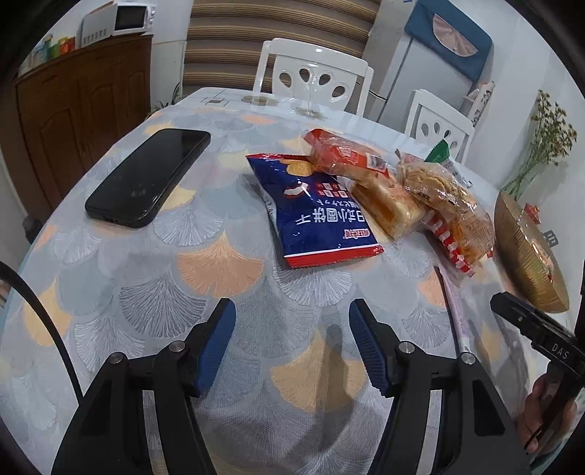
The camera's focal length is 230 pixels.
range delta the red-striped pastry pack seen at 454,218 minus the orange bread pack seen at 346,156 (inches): 1.0
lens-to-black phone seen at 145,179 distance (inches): 6.6
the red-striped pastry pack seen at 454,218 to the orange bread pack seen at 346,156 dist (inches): 5.3
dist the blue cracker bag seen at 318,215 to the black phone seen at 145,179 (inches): 6.1
